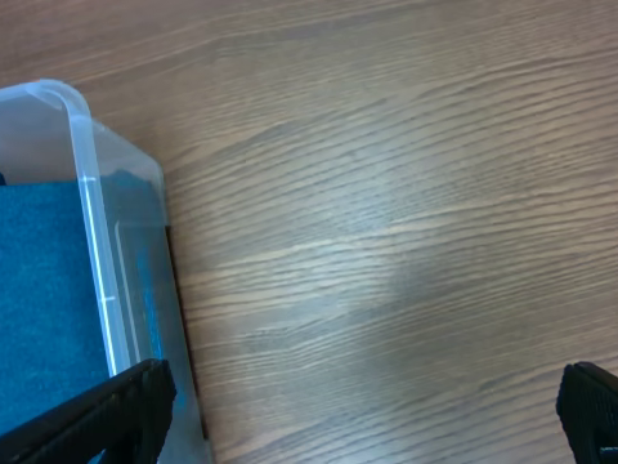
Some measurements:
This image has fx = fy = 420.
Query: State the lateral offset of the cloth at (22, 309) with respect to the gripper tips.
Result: left by 26.2 cm
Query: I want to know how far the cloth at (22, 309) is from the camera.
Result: around 31.4 cm
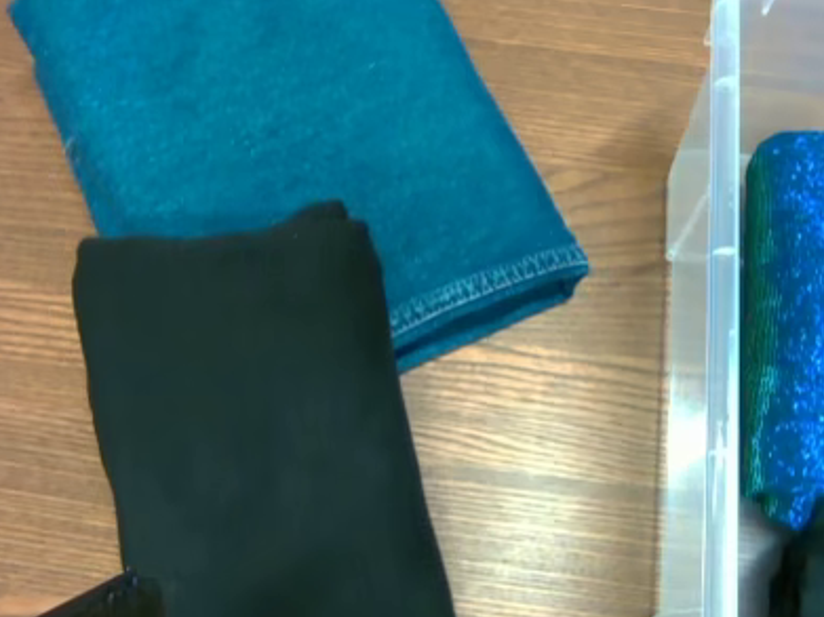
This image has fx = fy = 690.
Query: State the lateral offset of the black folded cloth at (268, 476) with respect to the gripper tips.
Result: left by 9.8 cm
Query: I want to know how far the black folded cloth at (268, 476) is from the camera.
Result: around 30.2 cm
